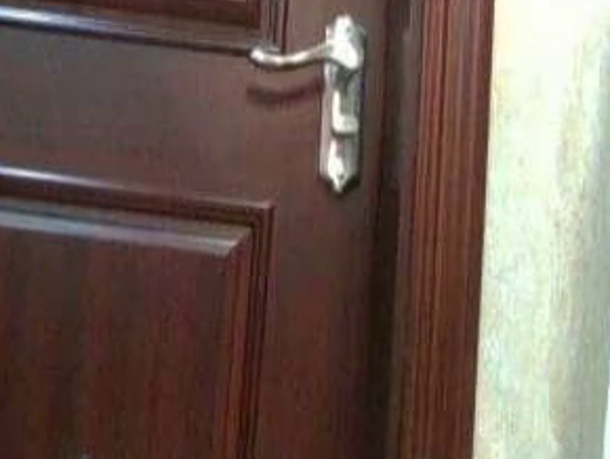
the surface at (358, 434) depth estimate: 0.72 meters.
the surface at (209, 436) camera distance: 0.71 meters.
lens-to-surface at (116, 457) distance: 0.69 meters.
